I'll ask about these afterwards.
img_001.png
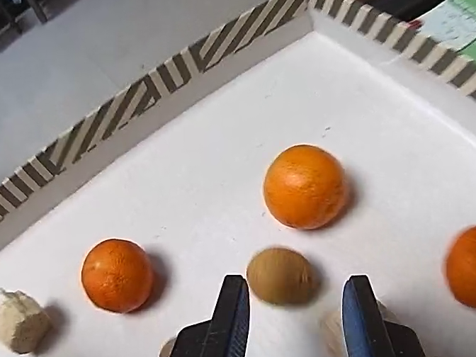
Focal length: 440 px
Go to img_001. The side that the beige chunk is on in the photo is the left.
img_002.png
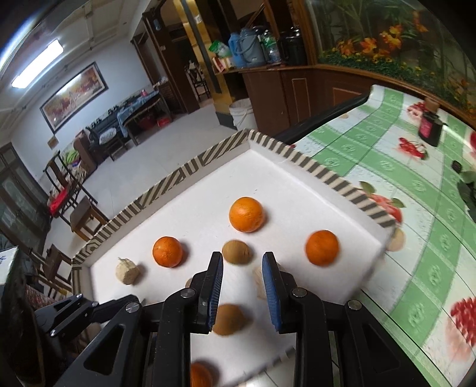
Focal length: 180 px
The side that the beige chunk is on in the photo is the left.
